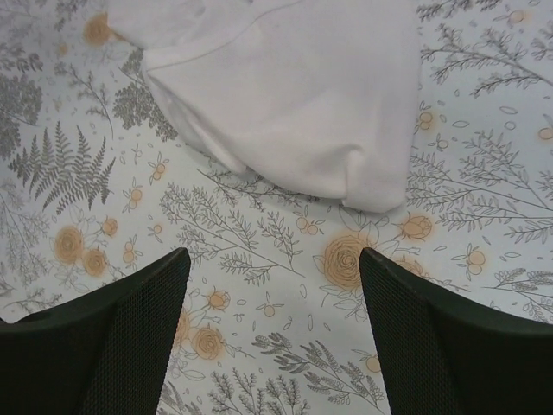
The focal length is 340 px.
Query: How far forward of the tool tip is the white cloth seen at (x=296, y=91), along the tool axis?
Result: 15.0cm
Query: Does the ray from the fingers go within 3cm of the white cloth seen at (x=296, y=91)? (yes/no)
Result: yes
